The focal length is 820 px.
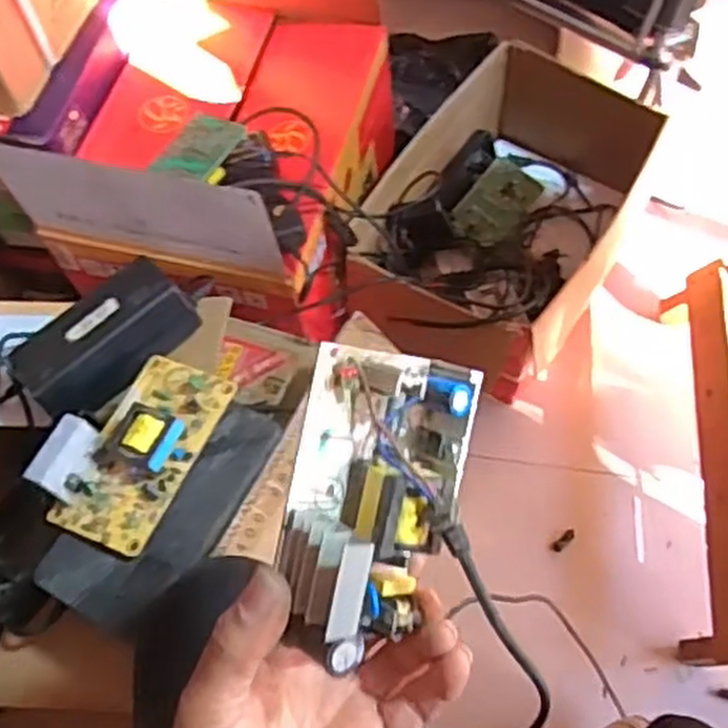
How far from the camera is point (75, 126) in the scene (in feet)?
3.00

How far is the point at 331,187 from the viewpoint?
2.909ft

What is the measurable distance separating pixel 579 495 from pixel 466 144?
48.9 cm

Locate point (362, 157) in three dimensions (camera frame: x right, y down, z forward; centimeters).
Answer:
(0.0, -26.0, 103.4)

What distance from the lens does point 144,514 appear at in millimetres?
625

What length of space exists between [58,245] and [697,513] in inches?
30.51

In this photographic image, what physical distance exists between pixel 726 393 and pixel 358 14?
613mm

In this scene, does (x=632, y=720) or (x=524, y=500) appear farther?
(x=524, y=500)

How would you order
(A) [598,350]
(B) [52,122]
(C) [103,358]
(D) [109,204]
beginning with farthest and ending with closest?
(A) [598,350], (B) [52,122], (D) [109,204], (C) [103,358]

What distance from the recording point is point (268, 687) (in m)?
0.36

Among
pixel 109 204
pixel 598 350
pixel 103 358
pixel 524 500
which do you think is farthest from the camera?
pixel 598 350

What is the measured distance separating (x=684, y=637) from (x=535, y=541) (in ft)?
0.64

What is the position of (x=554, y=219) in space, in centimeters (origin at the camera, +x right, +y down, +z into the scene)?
(27.0, -20.6, 114.6)

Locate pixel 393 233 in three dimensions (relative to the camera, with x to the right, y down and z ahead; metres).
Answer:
(0.037, -0.159, 1.002)

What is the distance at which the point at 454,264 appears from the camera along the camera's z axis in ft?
3.59

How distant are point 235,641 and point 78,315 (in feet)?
1.64

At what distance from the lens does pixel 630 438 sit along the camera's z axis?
1080 mm

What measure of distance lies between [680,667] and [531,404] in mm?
351

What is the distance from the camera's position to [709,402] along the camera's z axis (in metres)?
0.92

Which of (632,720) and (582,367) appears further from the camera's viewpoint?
(582,367)

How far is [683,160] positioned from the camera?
1060mm

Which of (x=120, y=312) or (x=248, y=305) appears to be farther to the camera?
(x=248, y=305)

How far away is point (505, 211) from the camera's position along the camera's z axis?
1.09 m
